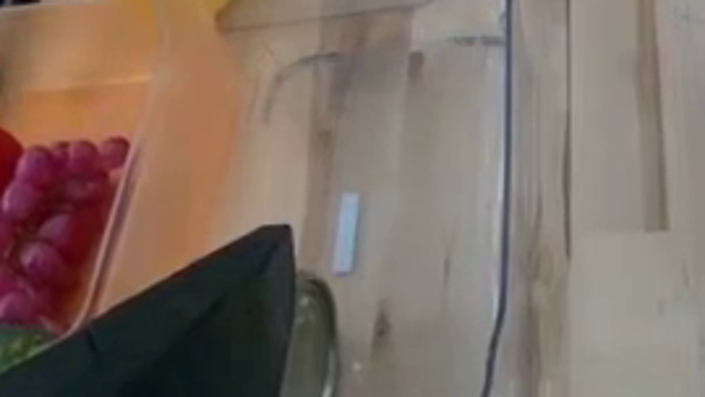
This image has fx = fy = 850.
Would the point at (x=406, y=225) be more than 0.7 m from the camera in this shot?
Nope.
